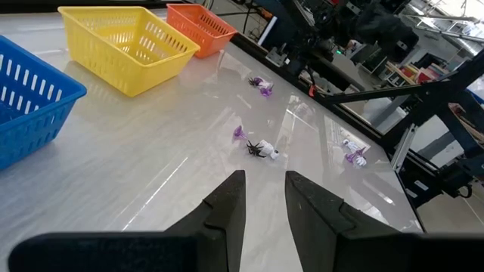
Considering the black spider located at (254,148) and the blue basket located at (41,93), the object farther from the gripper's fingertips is the black spider.
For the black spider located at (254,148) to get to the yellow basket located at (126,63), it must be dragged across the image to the left.
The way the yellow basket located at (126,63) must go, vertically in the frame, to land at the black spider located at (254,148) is down.
